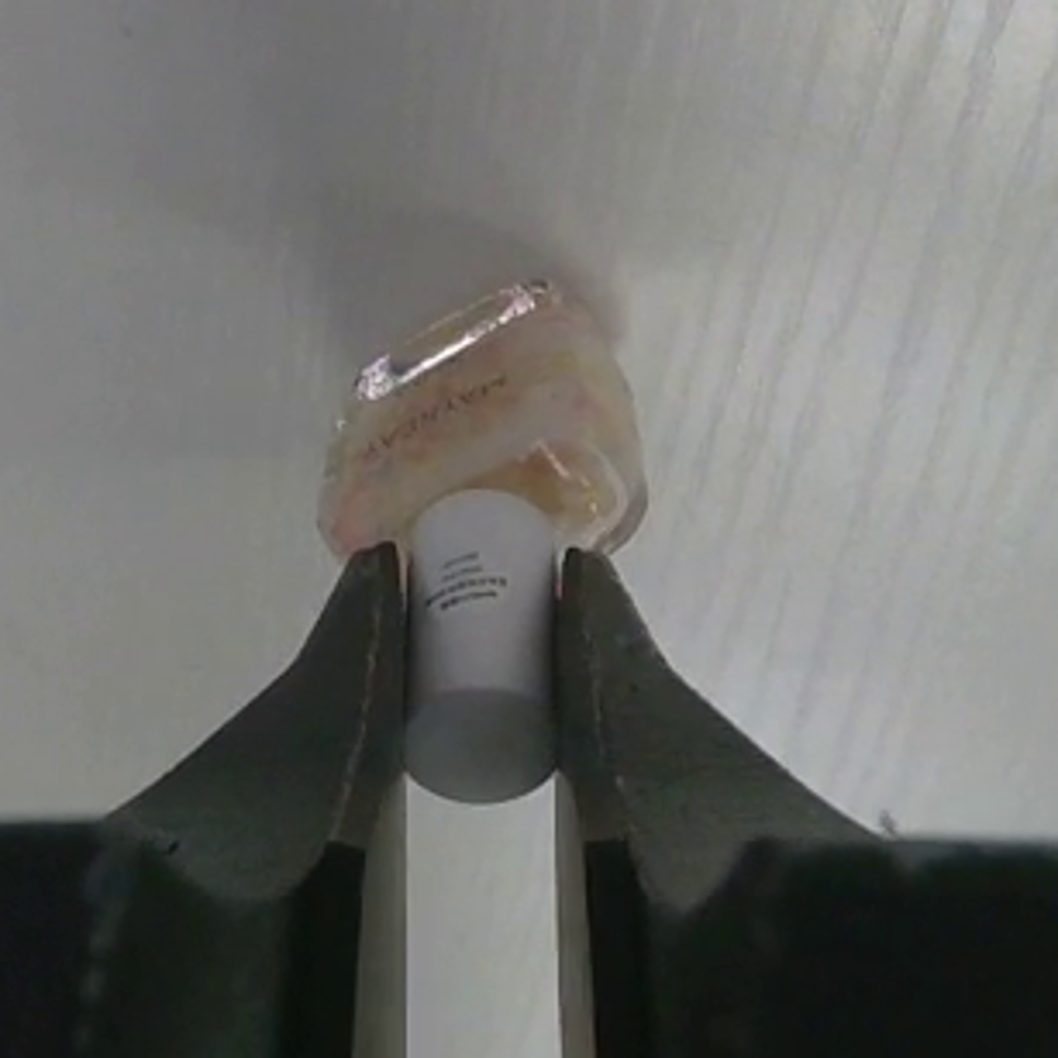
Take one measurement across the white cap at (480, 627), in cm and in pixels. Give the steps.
True span ≈ 3.2 cm
Edge pixels: (480, 491), (480, 801)
Span in pixels = 801 - 491 = 310 px
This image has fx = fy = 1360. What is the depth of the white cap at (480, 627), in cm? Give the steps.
Distance from the camera = focal length * true span / span in pixels = 1360 * 3.2 / 310 = 14.0 cm
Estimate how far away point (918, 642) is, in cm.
19.9
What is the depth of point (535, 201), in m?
0.170
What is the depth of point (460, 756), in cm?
13.0
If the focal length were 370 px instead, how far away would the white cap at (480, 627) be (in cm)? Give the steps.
Distance from the camera = focal length * true span / span in pixels = 370 * 3.2 / 310 = 3.8 cm
